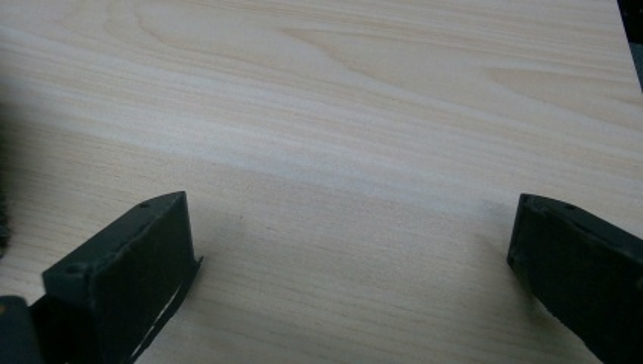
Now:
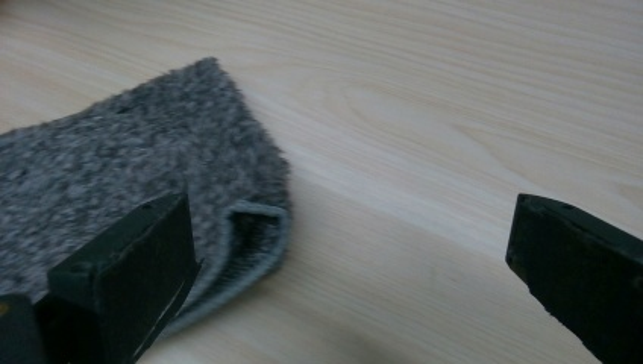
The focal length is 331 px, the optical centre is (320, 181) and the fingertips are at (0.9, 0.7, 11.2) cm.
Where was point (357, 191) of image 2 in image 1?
[139, 132]
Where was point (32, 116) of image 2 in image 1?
out of view
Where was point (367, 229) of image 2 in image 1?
[150, 180]
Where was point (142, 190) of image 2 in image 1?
out of view
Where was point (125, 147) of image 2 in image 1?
out of view
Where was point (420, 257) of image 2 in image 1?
[226, 204]
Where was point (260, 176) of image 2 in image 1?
out of view
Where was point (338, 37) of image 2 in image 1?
out of view
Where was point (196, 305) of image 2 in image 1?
out of view
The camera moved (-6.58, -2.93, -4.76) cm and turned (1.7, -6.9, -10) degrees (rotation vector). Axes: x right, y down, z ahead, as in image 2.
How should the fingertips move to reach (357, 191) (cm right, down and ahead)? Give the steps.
Same point in image 1: (139, 132)
Lens distortion: small
Corrected for the turn = (139, 132) rotated by (-1.7, 6.9, 10) degrees = (198, 119)
Shift in x = 198 - 357 = -159 px
Pixels from centre = 198 - 320 = -122 px
Depth = (focal length · move right - pixels from centre · move ahead) / shift = (331 · (-6.58) - (-122) · (-4.76)) / (-159) = (-2177.98 - 580.72) / (-159) = -2758.7 / (-159) = 17.4 cm
Right of the camera = (x - centre x) · depth / focal length = (357 - 320) · 17.4 / 331 = 1.9 cm
Down from the camera = (y - centre y) · depth / focal length = (191 - 181) · 17.4 / 331 = 0.5 cm
From the fingertips = (right, down, depth) - fingertips = (1.9, 0.5, 17.4) - (0.9, 0.7, 11.2) = (1.0, -0.2, 6.2) cm
Is that point where the fingertips would close? no
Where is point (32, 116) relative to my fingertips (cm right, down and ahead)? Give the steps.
Same point in image 1: out of view, so can't triangulate
Depth by eye ≈ 20.5 cm
Right of the camera ≈ -18.1 cm
Down from the camera ≈ -4.1 cm
From the fingertips = (right, down, depth) - fingertips = (-18.1, -4.1, 20.5) - (0.9, 0.7, 11.2) = (-19.0, -4.8, 9.3) cm
Is that point where the fingertips would close? no
